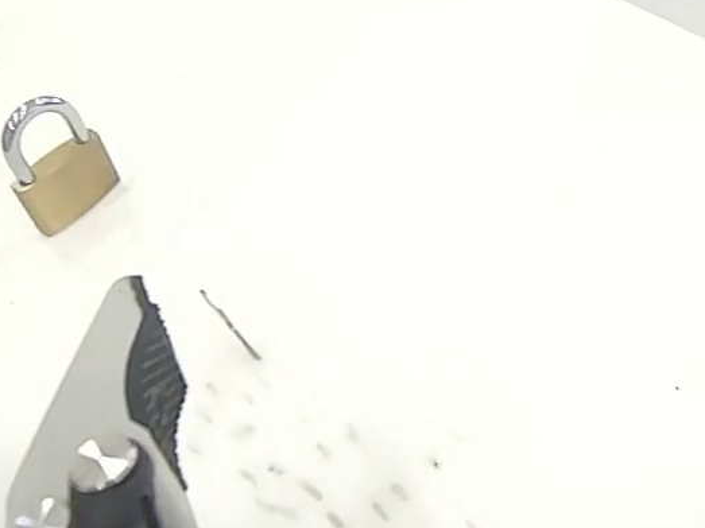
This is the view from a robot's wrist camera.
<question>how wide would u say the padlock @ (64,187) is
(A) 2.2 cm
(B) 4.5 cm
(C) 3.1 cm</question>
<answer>(B)</answer>
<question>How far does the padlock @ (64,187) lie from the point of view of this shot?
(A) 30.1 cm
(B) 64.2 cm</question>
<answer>(A)</answer>
